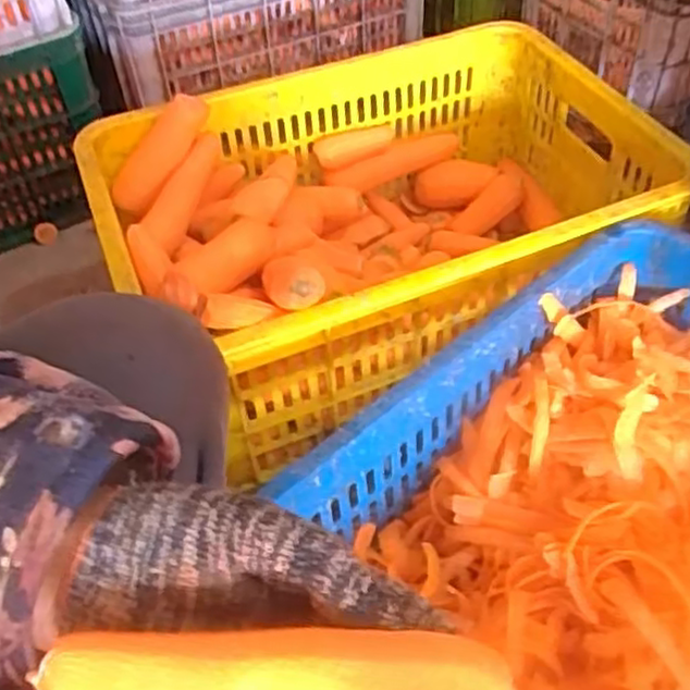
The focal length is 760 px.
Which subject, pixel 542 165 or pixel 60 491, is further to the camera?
pixel 542 165

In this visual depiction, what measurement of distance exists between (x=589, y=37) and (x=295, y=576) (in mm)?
1047

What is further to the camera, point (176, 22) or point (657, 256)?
point (176, 22)

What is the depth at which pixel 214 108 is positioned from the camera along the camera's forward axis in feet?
2.491

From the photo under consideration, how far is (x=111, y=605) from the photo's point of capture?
0.262 metres

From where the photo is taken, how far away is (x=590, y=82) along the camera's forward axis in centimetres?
73.3

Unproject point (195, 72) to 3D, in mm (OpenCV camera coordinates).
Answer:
(-207, -377, 1035)

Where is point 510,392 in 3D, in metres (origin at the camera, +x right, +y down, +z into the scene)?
(0.128, 0.036, 0.581)

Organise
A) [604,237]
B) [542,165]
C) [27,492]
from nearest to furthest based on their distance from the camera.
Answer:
[27,492]
[604,237]
[542,165]

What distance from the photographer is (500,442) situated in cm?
56.1

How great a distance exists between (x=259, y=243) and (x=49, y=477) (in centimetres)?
38.9

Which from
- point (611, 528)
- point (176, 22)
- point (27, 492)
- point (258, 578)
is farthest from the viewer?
point (176, 22)

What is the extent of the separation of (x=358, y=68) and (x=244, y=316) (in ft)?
1.210

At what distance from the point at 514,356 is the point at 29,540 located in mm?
395

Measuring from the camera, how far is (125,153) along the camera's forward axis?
0.763 metres

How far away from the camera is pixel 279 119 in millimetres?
798

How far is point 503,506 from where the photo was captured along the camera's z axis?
54.3cm

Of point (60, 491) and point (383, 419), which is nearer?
point (60, 491)

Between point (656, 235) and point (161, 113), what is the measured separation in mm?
482

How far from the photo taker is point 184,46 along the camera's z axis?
3.275 feet

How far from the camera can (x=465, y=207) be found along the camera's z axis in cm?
89.8

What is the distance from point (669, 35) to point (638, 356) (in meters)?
0.611

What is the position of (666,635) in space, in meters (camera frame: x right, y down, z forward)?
(0.190, 0.171, 0.452)
